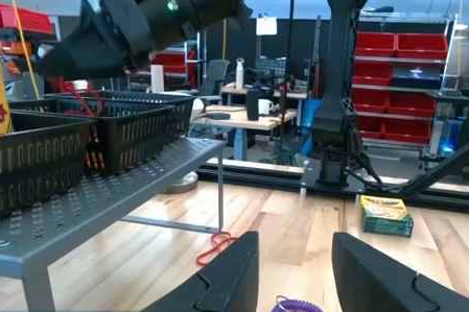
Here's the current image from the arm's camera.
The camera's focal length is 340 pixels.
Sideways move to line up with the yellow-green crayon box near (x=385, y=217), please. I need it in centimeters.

right: 17.0

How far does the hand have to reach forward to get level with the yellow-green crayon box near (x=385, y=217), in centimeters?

37.6

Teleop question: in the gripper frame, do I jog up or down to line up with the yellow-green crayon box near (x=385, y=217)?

down

